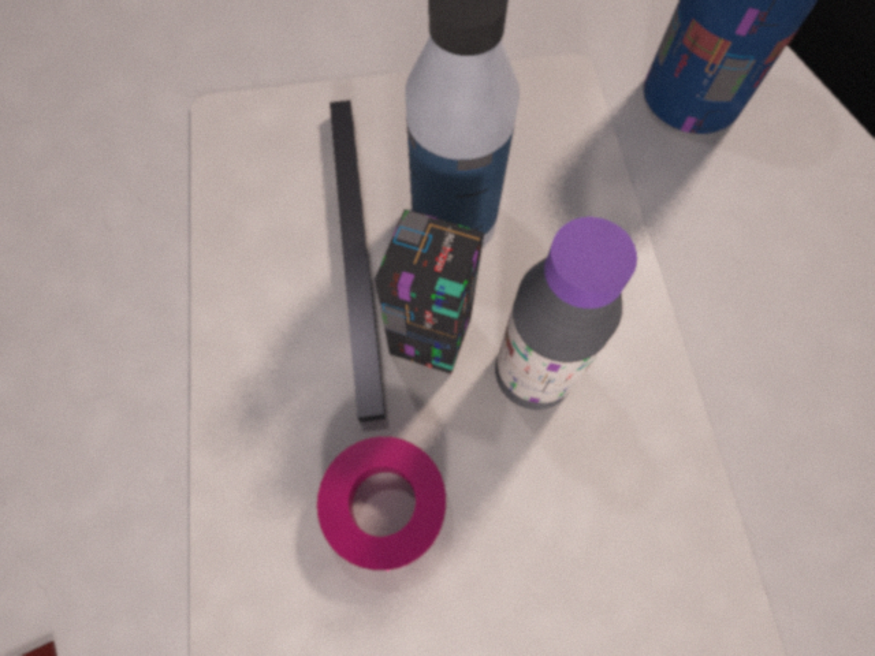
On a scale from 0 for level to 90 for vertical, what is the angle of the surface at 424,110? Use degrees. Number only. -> 68
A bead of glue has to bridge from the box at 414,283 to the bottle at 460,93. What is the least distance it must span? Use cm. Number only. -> 3.3
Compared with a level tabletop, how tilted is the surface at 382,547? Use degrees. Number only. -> 0
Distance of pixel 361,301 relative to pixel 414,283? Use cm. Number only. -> 9.3
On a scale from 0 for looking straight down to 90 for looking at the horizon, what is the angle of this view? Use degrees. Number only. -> 22
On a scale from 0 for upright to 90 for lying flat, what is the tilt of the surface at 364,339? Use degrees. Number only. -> 90
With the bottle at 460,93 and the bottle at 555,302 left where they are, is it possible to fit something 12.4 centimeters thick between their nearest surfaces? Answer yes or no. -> no
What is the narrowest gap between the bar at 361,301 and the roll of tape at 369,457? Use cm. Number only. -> 1.3
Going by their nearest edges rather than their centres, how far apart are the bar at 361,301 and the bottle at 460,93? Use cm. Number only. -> 2.8
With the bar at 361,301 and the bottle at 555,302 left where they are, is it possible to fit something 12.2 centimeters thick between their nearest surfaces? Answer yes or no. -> no
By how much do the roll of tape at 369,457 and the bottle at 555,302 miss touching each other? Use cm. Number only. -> 5.4
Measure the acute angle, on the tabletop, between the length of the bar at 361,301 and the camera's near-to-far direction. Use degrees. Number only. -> 9
